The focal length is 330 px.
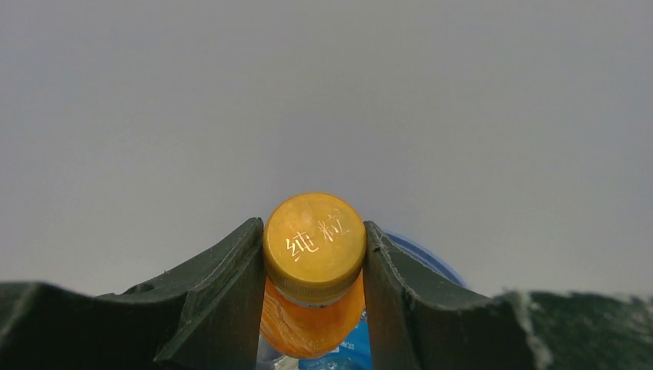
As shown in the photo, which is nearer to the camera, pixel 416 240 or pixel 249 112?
pixel 249 112

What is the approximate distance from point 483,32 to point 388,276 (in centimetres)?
28.8

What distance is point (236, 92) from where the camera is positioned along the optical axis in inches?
11.95

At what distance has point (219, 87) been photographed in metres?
0.299

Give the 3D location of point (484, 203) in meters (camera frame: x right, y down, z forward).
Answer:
(0.197, 0.018, 0.408)

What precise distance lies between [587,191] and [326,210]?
43.7cm

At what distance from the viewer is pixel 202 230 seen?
391 millimetres

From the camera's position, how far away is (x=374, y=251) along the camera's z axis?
0.107m

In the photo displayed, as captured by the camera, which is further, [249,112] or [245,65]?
[249,112]

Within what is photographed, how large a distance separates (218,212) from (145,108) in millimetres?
132

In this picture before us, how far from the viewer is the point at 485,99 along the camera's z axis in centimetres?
32.8

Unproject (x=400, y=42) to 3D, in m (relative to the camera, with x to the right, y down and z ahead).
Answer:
(0.066, -0.128, 0.290)

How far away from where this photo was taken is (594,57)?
312mm

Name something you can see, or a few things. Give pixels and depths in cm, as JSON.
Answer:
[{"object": "orange bottle", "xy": [312, 308], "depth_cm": 13.5}]

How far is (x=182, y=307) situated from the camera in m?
0.061

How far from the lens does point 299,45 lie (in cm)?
28.4

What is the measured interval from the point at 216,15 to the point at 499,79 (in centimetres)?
26.2

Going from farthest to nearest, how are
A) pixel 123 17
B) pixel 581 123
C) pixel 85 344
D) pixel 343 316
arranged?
1. pixel 581 123
2. pixel 123 17
3. pixel 343 316
4. pixel 85 344
